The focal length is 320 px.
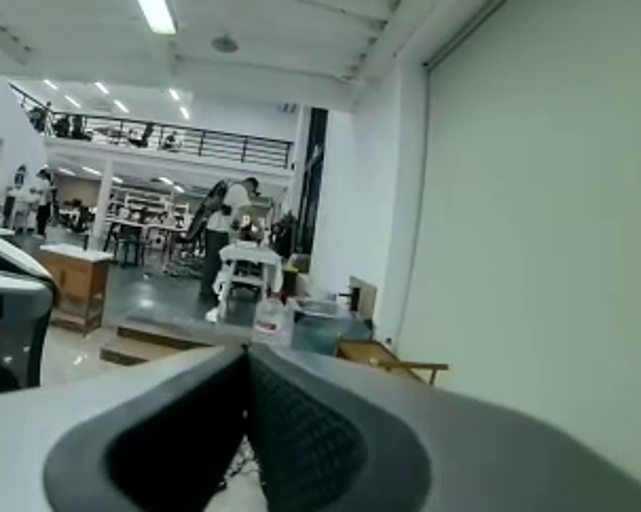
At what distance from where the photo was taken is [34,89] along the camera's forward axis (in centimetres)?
361.5

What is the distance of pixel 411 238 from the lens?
7.207 feet

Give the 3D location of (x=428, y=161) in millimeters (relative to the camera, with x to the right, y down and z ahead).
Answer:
(758, -621, 2155)

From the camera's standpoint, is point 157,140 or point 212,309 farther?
point 157,140

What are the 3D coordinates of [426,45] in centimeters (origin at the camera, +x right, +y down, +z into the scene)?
(80.7, -141.7, 195.3)

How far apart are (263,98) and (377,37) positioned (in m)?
1.403

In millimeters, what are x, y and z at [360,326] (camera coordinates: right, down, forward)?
(264, 461, 2150)

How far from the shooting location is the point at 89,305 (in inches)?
107.21

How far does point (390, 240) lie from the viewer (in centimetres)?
220.2

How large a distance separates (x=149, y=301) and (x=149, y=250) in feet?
5.564

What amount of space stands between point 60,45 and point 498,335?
4.753 metres

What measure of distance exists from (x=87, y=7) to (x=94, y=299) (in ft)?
9.527

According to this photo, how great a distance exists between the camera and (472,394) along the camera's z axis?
150.6 cm

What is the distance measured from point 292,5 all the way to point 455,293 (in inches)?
90.21

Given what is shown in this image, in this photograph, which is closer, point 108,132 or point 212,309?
point 212,309

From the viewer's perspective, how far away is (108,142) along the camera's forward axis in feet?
13.920

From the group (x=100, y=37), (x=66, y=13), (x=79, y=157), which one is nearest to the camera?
(x=66, y=13)

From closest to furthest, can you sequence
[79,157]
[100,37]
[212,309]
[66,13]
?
[66,13], [100,37], [212,309], [79,157]

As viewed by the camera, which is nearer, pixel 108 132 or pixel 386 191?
pixel 386 191

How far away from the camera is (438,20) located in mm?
1660

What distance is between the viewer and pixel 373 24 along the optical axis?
219.7 cm

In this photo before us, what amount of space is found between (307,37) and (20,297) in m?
2.991

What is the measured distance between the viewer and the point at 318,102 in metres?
3.198
